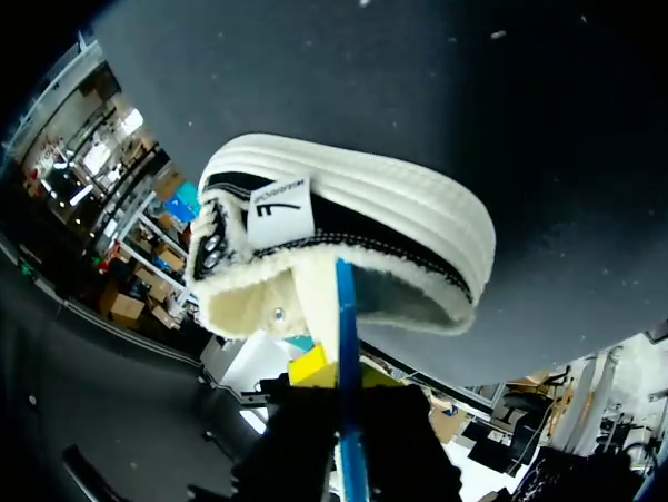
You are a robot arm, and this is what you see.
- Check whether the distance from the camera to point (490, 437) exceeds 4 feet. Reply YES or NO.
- YES.
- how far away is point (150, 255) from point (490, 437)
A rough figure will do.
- 16 feet.
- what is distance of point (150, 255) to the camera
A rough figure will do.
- 7 feet.
